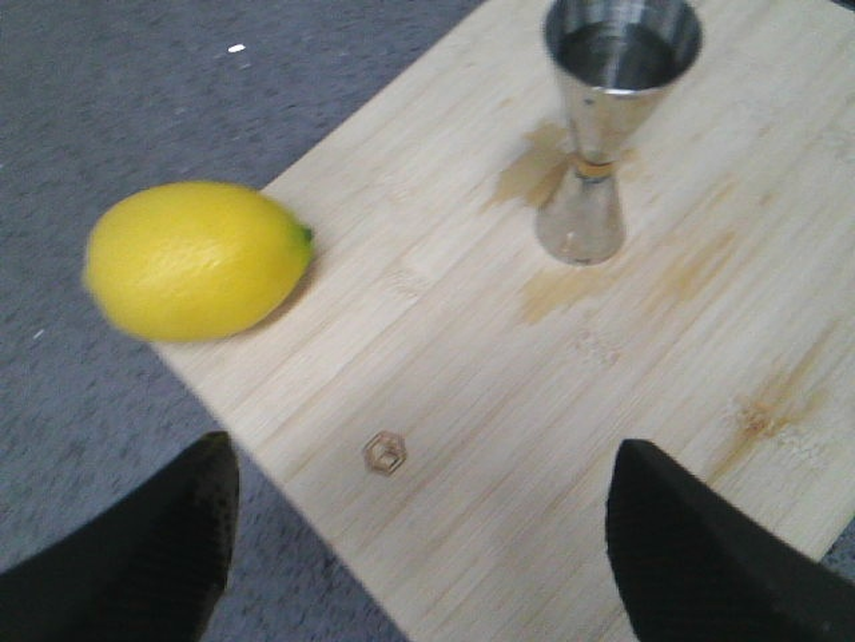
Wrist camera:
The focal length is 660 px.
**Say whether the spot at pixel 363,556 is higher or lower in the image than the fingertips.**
Lower

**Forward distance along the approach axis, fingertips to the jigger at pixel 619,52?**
About 12 cm

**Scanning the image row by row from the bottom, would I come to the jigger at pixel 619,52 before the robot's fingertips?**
No

